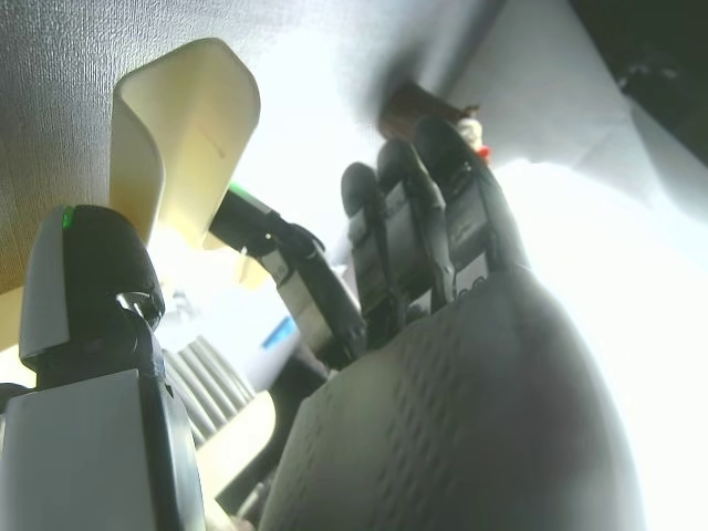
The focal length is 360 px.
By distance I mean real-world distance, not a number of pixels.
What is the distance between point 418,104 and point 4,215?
218 millimetres

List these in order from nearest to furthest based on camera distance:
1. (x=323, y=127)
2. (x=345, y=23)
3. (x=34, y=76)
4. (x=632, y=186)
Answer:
(x=34, y=76) → (x=345, y=23) → (x=323, y=127) → (x=632, y=186)

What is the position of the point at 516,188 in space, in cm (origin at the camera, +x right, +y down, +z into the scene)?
(12.0, -7.4, 30.5)

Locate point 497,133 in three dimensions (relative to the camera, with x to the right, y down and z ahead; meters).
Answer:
(0.102, -0.119, 0.300)

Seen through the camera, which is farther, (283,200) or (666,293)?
(666,293)

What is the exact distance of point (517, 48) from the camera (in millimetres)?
274

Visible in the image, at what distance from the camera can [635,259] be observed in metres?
0.28

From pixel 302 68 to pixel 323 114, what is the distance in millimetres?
37

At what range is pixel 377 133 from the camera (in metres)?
0.26

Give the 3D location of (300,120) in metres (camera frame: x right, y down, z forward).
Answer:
(-0.038, -0.080, 0.185)

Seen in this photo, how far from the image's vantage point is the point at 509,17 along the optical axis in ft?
0.89

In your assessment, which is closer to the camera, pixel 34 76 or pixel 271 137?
pixel 34 76

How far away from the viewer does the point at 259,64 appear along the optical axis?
14.1cm

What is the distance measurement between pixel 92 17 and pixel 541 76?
28.2cm

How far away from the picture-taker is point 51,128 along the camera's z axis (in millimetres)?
100

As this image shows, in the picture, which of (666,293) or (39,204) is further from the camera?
(666,293)

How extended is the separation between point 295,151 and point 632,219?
24.6 centimetres

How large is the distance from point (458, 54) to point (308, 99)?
0.16m

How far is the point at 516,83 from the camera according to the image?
0.28 m

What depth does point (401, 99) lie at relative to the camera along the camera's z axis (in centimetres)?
24.4

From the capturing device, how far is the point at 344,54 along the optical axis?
0.18 m

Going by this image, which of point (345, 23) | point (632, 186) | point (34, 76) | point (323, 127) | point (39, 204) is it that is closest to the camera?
point (34, 76)

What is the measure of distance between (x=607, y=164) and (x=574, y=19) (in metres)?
0.11
